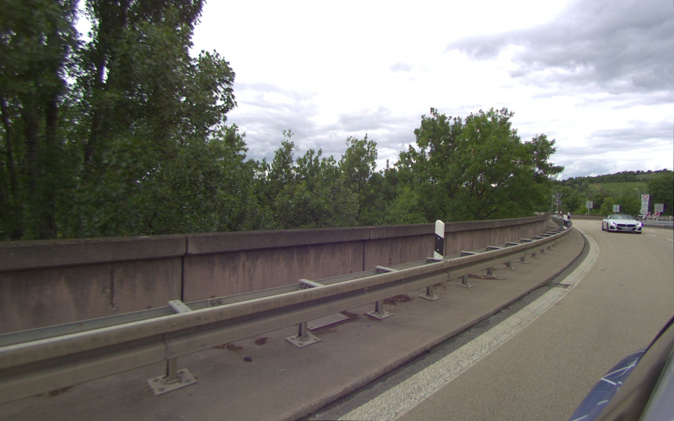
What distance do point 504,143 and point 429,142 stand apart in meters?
5.60

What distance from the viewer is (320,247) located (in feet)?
16.8

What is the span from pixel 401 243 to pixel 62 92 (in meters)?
5.45

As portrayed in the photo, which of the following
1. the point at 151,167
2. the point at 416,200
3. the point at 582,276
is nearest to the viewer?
the point at 151,167

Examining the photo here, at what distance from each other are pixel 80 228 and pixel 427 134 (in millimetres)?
21093

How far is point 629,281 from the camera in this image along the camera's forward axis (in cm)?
736

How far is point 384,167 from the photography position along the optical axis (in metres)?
26.5

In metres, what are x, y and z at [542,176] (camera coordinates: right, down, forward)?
(13.60, -1.89, 22.56)

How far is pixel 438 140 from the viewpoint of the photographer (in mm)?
23027

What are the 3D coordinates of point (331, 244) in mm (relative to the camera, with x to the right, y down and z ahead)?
(-14, 545, 5276)

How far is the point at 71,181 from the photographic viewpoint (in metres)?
4.67

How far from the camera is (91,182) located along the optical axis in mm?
4151

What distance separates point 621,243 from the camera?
15395 mm

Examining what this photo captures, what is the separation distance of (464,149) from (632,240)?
30.3ft

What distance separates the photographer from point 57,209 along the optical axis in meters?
4.71

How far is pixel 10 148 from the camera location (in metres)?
4.73

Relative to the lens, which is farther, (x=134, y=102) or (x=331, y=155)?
(x=331, y=155)

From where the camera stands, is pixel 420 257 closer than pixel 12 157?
No

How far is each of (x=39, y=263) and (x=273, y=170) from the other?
15385 millimetres

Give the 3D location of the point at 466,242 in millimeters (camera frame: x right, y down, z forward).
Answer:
(3377, 879, 8791)

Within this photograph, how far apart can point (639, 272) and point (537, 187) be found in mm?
13703

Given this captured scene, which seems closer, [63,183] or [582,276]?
[63,183]

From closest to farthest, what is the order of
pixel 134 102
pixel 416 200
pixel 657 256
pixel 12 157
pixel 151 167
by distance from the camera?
pixel 151 167, pixel 134 102, pixel 12 157, pixel 657 256, pixel 416 200
